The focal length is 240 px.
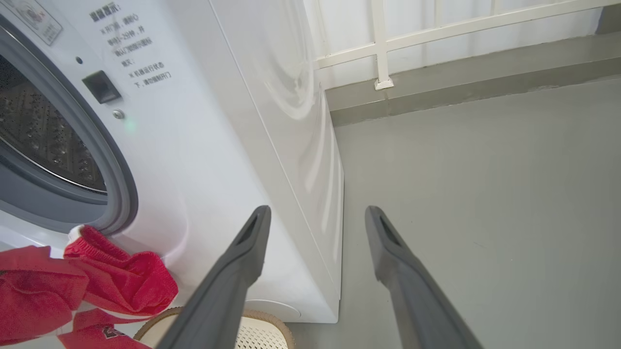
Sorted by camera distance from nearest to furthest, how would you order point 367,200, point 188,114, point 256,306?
point 188,114 → point 256,306 → point 367,200

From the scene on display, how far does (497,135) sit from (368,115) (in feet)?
1.379

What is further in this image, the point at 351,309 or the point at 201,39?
the point at 351,309

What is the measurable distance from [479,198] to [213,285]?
0.641m

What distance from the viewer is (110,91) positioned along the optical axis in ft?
0.599

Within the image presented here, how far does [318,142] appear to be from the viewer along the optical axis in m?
0.432

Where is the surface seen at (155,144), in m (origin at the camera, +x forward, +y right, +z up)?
(0.211, -0.139, 0.028)

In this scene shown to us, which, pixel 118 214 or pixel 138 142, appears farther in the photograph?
pixel 118 214

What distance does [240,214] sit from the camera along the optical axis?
0.238m

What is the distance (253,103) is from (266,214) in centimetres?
14.0

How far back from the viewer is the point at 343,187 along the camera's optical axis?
682 millimetres

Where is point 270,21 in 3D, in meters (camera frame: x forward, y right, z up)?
(0.272, -0.045, 0.180)

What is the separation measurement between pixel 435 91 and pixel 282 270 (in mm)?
833

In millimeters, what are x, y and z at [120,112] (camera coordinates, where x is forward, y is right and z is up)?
(193, -158, 53)

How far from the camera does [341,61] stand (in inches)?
36.38

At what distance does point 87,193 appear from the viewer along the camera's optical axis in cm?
38.6

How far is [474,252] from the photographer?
1.511 ft

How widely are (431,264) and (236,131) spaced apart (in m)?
0.466

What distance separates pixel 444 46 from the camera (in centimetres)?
93.3

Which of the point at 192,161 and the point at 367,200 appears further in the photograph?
the point at 367,200

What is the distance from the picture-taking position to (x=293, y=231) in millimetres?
268

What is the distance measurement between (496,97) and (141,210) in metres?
1.051

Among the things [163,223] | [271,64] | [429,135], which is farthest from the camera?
[429,135]
